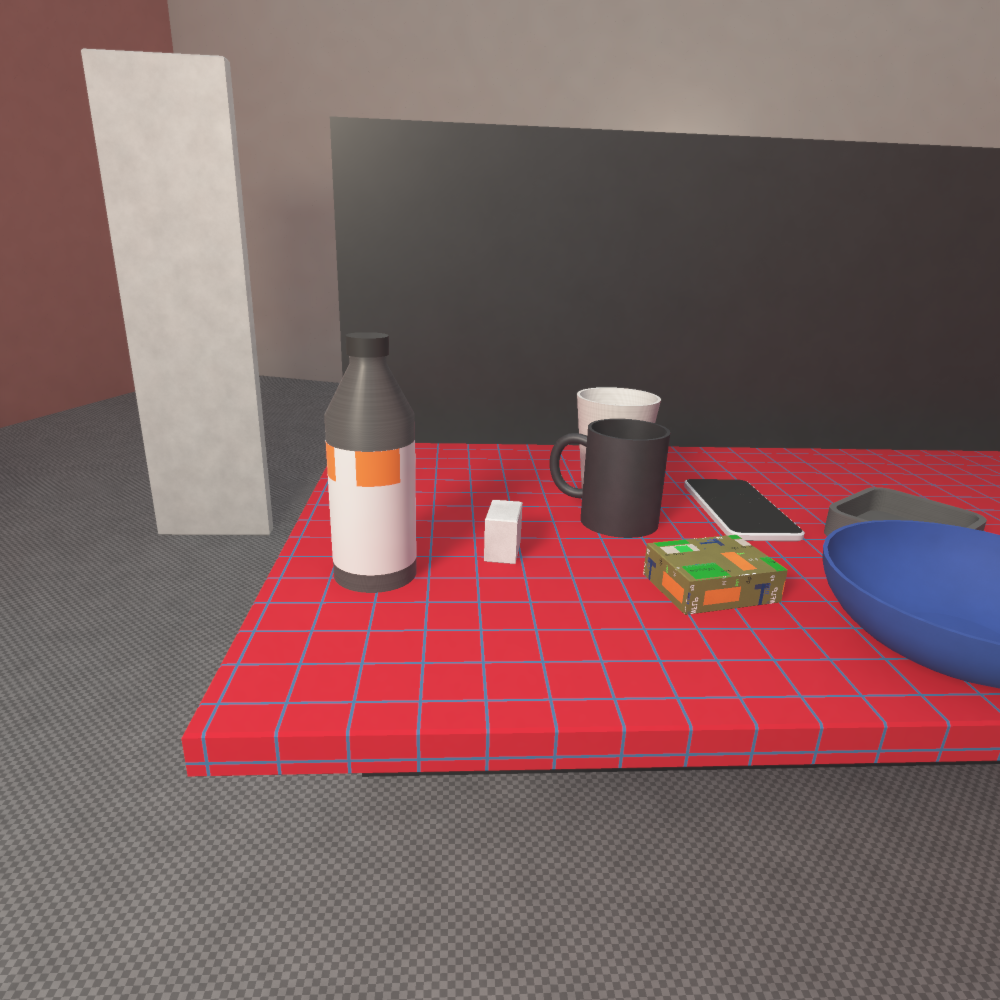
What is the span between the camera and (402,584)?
532mm

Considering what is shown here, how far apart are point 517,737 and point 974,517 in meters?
0.519

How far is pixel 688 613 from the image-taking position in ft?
1.664

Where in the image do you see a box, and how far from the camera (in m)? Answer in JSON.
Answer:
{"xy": [714, 574], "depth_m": 0.507}

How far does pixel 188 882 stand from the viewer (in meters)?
1.027

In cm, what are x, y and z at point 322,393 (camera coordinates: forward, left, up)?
(403.2, 103.8, 62.3)

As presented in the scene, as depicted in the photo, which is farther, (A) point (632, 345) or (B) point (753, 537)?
(A) point (632, 345)

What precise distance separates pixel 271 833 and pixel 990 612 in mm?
1053

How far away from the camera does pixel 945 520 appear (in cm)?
66.7

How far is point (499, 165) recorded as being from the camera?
0.889 meters

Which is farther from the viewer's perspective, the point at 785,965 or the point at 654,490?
the point at 785,965

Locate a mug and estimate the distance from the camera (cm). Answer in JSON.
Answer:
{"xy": [618, 475], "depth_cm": 61.4}

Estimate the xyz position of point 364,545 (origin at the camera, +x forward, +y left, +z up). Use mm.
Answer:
(508, 100, -34)

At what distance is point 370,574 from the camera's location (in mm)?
517

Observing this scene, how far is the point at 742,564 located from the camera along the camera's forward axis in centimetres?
52.4

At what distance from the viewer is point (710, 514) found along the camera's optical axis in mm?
684

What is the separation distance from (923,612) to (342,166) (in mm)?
811

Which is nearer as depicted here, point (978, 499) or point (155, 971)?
point (978, 499)

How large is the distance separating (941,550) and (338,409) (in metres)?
0.477
